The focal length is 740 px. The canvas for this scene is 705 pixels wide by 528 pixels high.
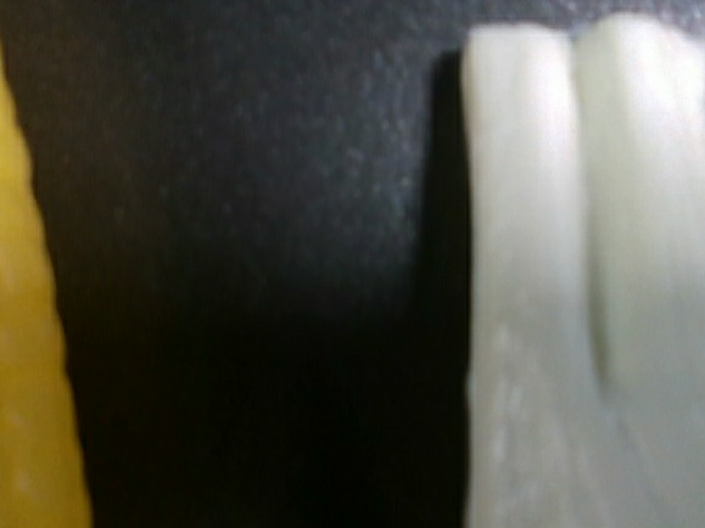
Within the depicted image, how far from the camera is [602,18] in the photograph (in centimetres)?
6.5

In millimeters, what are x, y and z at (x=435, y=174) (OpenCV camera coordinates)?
(7, -8, 64)

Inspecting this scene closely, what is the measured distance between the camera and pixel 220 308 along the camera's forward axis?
6.4 centimetres

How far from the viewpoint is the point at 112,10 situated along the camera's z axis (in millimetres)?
65

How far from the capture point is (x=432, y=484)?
63 mm

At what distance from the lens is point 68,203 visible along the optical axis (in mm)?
64

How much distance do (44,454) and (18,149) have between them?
0.022 m

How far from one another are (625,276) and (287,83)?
1.26 inches

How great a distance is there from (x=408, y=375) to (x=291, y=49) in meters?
0.030

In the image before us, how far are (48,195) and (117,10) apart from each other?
17mm

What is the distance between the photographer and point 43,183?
6.4 cm

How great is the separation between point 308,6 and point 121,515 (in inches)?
1.83

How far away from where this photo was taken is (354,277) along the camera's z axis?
0.064 metres

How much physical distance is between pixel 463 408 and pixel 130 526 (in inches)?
1.19

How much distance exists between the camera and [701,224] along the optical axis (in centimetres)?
5.3

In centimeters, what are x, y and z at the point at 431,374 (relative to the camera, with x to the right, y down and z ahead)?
(0.7, 1.0, 6.4)

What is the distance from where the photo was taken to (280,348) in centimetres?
6.4

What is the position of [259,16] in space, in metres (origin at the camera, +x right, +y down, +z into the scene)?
(-0.008, -0.021, 0.065)
